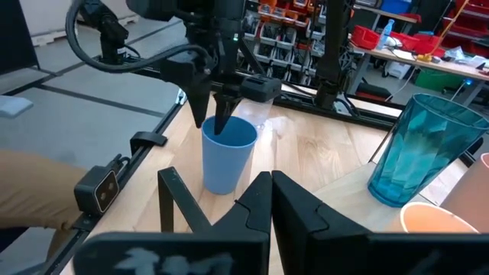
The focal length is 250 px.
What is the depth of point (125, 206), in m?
0.34
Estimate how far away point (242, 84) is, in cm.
29.4
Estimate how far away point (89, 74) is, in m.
2.35
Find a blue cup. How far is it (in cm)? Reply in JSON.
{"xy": [226, 147], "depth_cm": 32.0}
